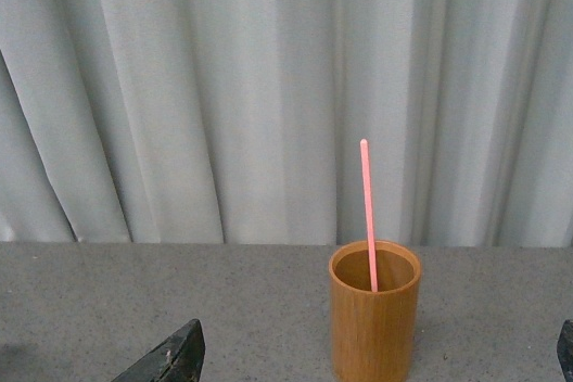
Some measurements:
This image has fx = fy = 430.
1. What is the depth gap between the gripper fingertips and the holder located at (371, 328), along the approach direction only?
0.202 metres.
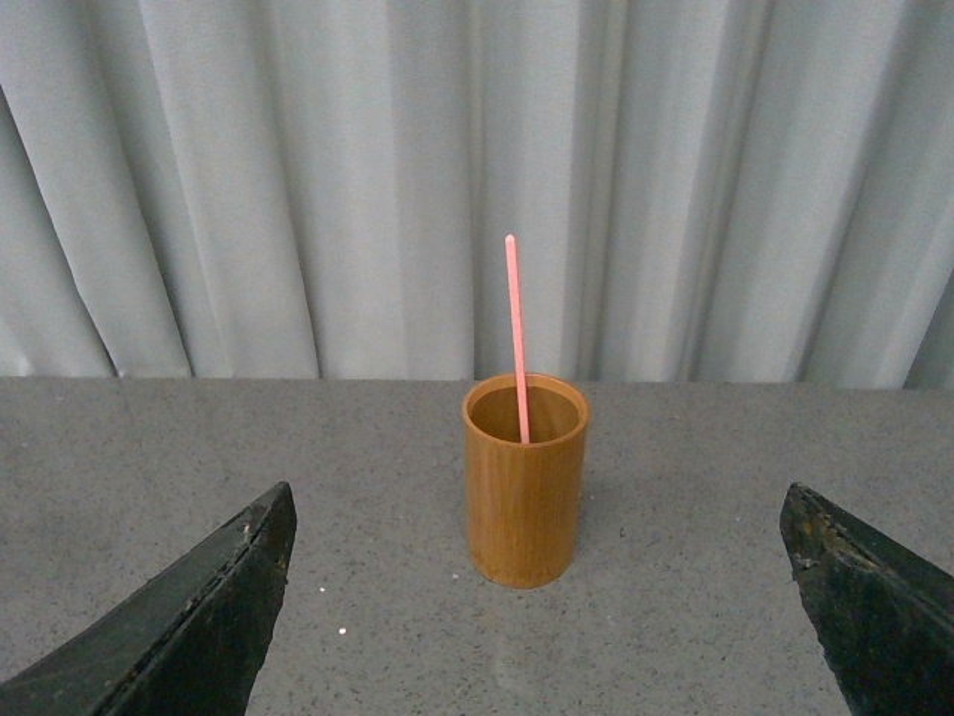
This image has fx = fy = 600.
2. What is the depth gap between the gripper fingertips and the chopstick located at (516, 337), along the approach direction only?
0.289 metres.
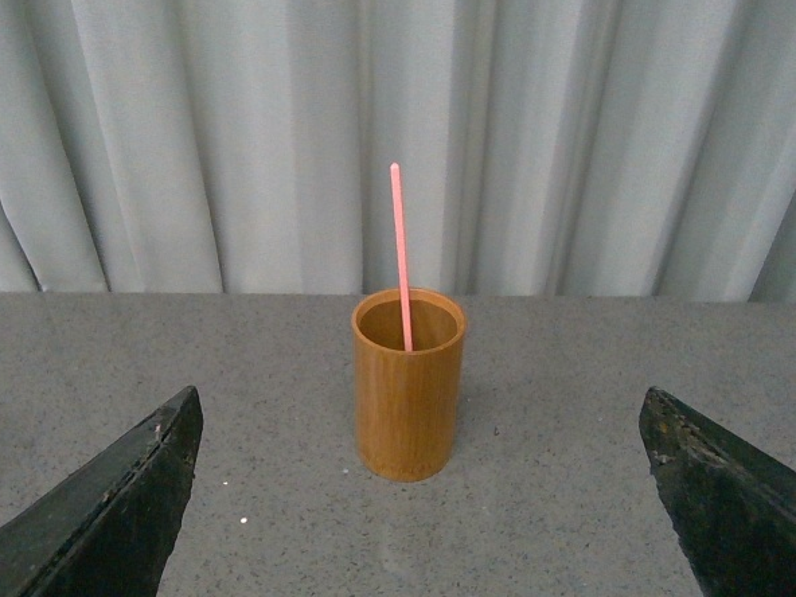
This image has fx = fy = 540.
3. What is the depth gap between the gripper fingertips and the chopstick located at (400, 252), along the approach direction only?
0.291 metres.
